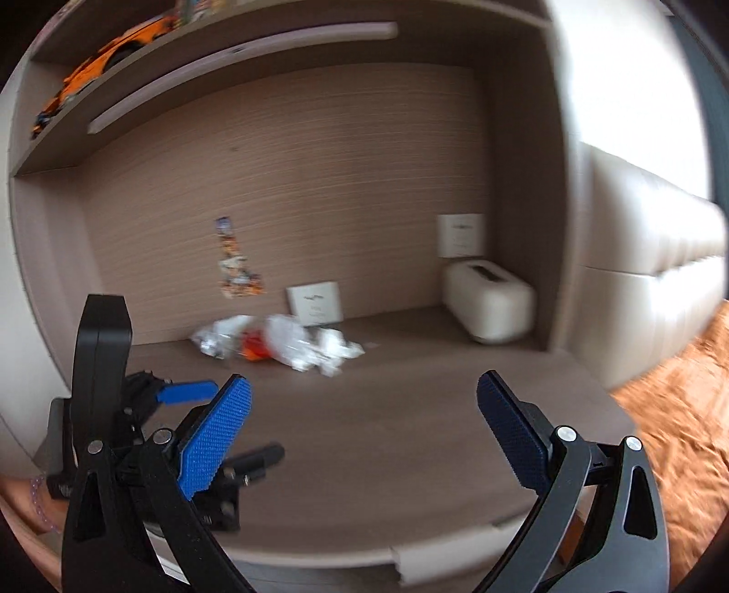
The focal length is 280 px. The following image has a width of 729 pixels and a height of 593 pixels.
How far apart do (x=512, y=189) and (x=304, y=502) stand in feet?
1.769

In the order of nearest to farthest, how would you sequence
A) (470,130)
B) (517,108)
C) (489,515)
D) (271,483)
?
(489,515) → (271,483) → (517,108) → (470,130)

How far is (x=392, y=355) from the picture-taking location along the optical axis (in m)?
0.439

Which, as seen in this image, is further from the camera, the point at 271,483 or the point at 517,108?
the point at 517,108

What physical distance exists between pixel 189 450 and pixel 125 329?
0.065 metres

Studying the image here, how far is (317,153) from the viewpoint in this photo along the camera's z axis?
1.436 feet

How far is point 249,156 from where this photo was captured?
42.5 cm

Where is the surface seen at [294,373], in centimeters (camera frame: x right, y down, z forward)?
(-10.8, 11.6, 42.1)

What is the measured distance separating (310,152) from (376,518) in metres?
0.525

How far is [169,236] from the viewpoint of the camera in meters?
0.461

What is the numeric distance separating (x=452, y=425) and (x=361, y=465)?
11.4 centimetres

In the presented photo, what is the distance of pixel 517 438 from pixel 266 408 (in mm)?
348

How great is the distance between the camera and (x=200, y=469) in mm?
63

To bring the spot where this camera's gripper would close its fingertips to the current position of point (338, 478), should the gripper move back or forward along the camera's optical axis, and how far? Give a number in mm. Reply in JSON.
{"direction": "forward", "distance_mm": 116}

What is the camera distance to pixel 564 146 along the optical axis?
0.256 m

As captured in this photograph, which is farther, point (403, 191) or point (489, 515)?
point (403, 191)

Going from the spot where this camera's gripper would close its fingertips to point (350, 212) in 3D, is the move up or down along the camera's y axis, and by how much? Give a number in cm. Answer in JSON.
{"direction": "up", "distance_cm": 19.1}

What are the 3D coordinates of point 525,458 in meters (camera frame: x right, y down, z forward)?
(0.050, 0.049, 0.066)

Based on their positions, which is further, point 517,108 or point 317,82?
point 317,82

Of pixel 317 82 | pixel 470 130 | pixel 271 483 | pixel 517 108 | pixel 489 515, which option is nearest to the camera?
pixel 489 515

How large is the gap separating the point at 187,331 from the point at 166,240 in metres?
0.213

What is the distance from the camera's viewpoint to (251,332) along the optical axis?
466 millimetres

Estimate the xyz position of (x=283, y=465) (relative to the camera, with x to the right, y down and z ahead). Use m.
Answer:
(-0.089, 0.184, 0.263)

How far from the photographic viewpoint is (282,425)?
32.0 cm

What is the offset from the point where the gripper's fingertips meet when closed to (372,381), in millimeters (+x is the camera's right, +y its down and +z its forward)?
(12, 80, 258)

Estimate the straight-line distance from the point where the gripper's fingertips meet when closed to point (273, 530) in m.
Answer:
0.209

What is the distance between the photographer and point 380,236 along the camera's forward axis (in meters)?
0.509
